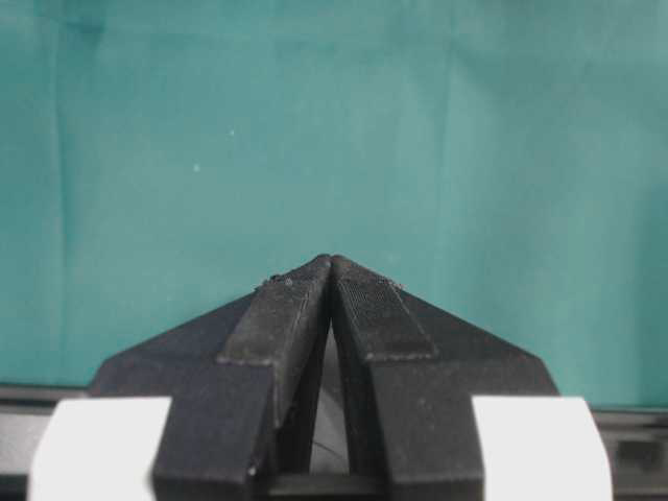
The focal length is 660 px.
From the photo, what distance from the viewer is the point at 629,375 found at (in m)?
0.451

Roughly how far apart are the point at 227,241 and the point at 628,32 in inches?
11.30

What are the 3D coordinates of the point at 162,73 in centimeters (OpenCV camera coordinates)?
(-9.8, -10.6, 40.7)

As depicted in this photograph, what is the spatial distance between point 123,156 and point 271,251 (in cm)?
11.0

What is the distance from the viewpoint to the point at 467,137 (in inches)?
16.61

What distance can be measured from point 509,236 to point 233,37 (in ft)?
0.709

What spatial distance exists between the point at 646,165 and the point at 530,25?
11.9cm

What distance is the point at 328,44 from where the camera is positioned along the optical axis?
1.341 ft

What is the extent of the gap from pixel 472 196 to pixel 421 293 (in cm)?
7.1

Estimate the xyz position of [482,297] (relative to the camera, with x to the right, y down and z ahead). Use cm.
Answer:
(10.6, 3.4, 43.8)

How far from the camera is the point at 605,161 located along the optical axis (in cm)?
42.9

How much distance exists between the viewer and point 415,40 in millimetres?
411

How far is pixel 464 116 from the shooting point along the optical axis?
1.377ft

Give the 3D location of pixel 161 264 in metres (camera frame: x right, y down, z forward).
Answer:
(-0.103, 0.011, 0.425)

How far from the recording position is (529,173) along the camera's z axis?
0.427 meters

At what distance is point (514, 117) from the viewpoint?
422mm

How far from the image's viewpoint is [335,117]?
1.364ft

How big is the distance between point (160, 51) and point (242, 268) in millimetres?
143
